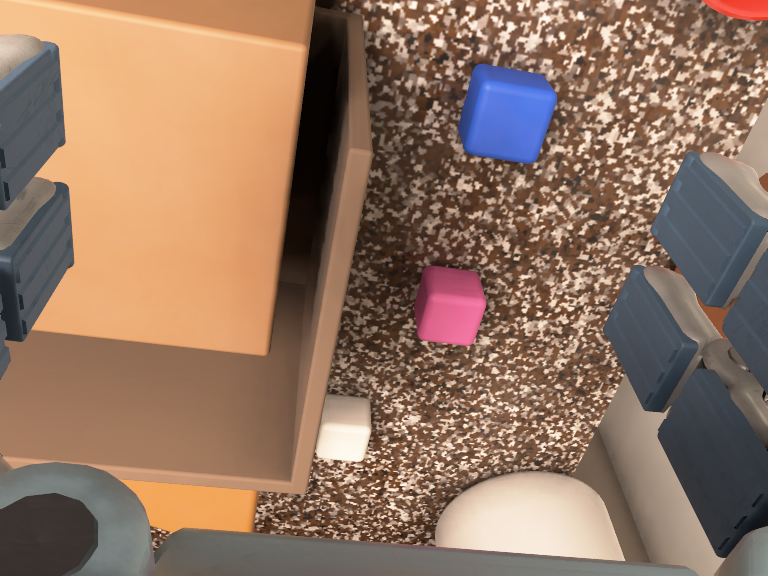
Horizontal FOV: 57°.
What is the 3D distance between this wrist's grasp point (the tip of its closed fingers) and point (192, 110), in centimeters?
16.4

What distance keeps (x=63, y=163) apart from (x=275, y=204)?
88mm

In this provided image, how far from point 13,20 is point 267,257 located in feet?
0.442

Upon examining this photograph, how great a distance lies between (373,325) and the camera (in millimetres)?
582

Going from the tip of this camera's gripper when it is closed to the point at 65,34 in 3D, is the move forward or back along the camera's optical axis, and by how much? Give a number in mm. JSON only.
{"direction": "forward", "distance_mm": 116}

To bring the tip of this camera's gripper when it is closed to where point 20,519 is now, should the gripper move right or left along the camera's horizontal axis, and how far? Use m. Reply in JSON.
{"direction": "left", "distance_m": 0.023}

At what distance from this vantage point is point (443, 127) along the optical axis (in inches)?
19.06

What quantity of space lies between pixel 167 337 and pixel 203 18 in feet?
0.505

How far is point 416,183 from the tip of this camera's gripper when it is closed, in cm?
36.6

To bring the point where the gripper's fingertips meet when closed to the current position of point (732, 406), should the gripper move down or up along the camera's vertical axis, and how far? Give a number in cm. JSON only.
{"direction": "down", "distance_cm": 3.8}

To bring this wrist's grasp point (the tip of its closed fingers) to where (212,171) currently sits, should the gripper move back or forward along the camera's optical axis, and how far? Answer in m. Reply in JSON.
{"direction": "forward", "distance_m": 0.152}

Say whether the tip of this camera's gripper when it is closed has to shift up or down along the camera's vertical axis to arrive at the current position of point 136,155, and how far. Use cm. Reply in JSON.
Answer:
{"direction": "up", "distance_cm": 3.8}

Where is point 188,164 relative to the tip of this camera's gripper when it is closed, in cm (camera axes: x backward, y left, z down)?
(-14.9, 7.9, -3.5)

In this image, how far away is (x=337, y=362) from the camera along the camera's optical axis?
1.980 feet

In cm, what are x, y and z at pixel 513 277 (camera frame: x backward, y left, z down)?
(-56.0, -10.2, -0.8)

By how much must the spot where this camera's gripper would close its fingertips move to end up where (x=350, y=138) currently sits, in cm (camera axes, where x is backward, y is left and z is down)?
(-13.6, 1.1, -4.3)

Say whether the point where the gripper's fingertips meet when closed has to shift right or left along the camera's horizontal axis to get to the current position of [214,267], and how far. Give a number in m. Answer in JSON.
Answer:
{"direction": "left", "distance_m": 0.076}

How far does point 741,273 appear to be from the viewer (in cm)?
12.7

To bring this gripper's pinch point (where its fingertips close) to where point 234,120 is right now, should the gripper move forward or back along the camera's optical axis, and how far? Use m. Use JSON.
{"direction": "forward", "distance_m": 0.139}

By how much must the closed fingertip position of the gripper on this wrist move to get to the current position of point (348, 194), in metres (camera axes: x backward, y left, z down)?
(-0.138, 0.012, -0.021)
